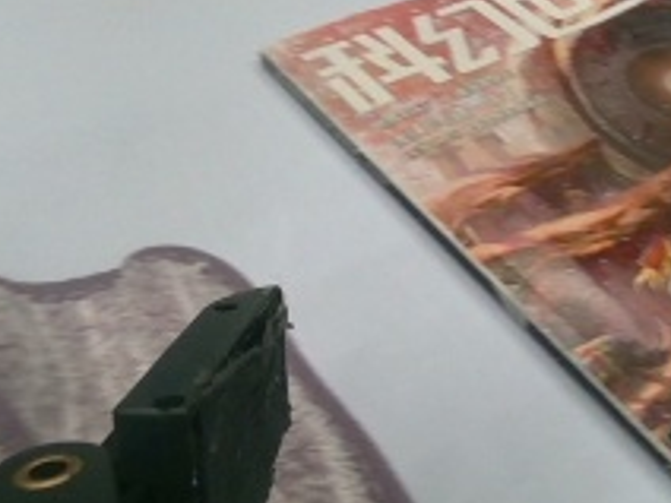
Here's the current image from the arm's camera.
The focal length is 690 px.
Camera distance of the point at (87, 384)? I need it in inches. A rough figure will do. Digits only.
6

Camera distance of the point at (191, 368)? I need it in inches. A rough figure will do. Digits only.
3

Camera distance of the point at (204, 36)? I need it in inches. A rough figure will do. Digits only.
11

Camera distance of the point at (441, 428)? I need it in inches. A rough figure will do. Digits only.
6

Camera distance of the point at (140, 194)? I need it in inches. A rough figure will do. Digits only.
9

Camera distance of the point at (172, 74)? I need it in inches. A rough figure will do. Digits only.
10

